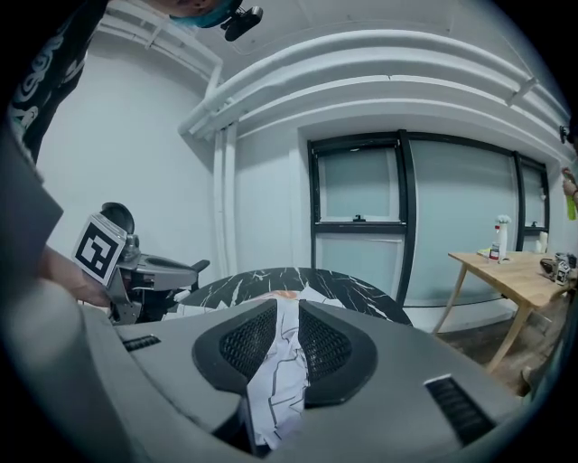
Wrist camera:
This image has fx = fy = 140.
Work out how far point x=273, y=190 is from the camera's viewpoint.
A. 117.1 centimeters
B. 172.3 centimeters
A
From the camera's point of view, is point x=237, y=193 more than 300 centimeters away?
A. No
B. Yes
A
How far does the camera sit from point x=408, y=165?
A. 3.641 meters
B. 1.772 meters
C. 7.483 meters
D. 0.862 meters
D
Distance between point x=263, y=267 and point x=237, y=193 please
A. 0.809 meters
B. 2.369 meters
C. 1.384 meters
A
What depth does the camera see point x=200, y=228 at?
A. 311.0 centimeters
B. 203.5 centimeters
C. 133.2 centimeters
C
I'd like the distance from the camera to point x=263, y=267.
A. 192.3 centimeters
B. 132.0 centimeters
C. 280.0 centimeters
B
